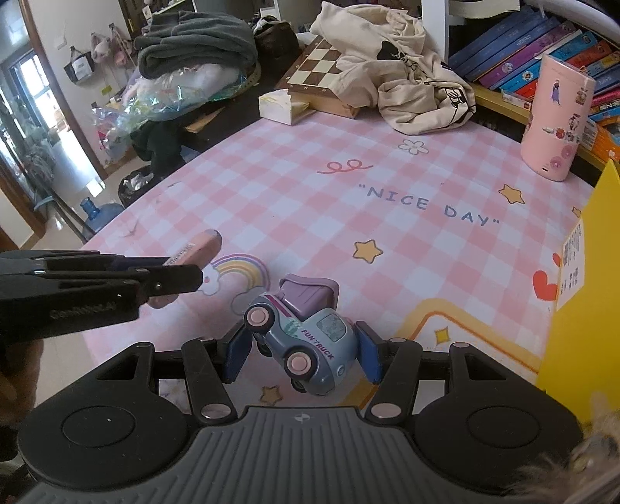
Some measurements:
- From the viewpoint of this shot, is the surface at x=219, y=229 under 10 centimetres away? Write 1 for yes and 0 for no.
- 0
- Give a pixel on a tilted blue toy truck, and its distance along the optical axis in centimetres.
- x=306, y=341, 11.3 centimetres
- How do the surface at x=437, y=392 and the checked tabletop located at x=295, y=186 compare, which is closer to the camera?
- the surface at x=437, y=392
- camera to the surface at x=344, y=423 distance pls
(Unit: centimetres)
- 5.3 centimetres
